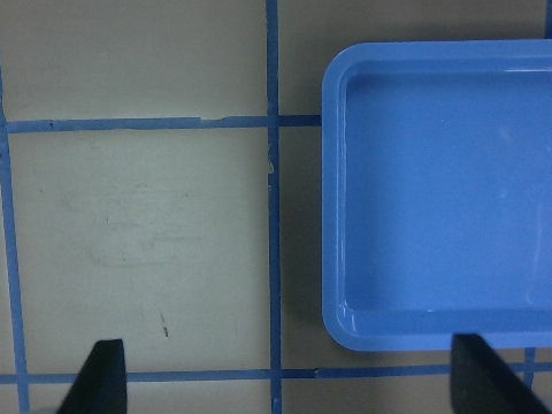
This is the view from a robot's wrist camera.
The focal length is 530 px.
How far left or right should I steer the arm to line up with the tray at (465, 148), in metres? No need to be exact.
Approximately 0.17 metres right.
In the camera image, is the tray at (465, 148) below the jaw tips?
No.
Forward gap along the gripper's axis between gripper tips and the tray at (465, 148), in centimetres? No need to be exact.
I'd say 27 centimetres.
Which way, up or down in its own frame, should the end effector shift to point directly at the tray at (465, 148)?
Go up.
